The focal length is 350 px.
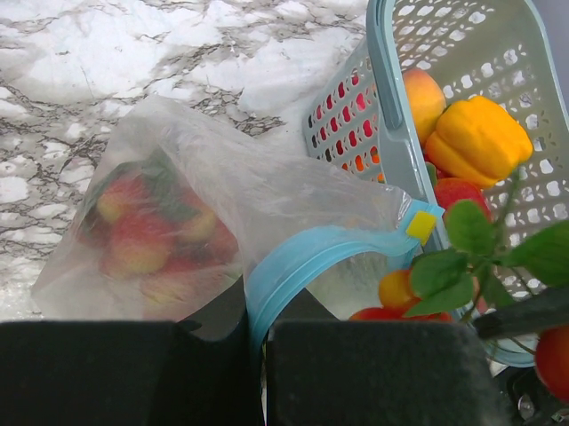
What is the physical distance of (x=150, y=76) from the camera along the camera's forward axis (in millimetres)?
332

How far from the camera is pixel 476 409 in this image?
28 millimetres

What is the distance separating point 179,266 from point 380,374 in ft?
0.825

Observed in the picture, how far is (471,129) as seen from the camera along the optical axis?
1.034 ft

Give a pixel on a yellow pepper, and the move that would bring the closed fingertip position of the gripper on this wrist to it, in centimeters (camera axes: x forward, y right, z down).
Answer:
(475, 138), offset (16.5, 17.7, -9.1)

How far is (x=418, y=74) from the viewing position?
37.0 centimetres

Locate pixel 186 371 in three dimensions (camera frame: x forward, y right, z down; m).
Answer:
(0.037, -0.011, 0.017)

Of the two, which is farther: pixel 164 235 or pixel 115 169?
pixel 115 169

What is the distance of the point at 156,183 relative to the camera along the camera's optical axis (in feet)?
0.917

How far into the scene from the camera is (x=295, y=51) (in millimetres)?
405

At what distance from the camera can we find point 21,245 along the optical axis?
0.271m

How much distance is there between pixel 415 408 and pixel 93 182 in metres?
0.323

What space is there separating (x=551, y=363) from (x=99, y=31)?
399 millimetres

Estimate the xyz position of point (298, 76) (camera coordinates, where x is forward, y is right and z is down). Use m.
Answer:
(0.401, 0.012, -0.163)

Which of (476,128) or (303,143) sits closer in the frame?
(476,128)

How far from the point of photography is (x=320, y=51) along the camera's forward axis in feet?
1.376

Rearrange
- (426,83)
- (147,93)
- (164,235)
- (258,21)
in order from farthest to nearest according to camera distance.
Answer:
(258,21), (426,83), (147,93), (164,235)

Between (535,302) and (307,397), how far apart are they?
0.099 metres
